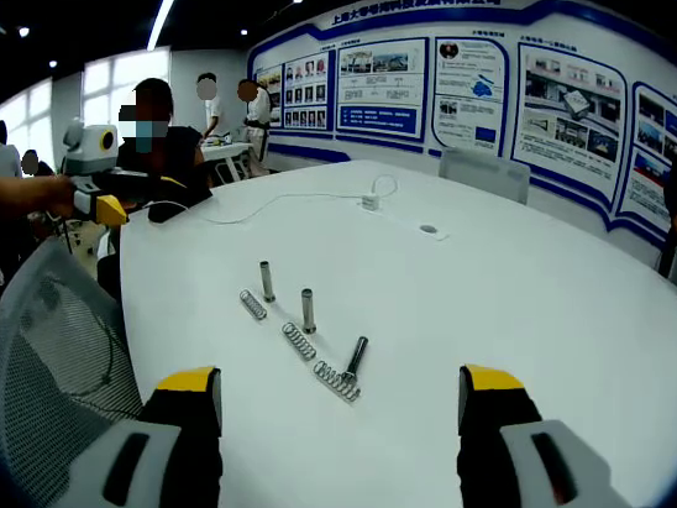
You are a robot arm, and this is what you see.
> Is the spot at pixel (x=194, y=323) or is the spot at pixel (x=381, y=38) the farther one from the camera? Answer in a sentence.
From the camera's viewpoint, the farther of the spot at pixel (x=194, y=323) and the spot at pixel (x=381, y=38) is the spot at pixel (x=381, y=38).
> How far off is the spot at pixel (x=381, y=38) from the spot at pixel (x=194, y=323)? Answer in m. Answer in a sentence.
The Euclidean distance from the spot at pixel (x=194, y=323) to the spot at pixel (x=381, y=38) measures 2.89 meters.
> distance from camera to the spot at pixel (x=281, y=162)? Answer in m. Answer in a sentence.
The depth at the spot at pixel (x=281, y=162) is 4.01 meters.
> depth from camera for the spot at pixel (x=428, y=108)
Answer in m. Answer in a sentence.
The spot at pixel (x=428, y=108) has a depth from the camera of 1.99 meters.
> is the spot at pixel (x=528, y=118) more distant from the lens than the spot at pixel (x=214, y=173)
no
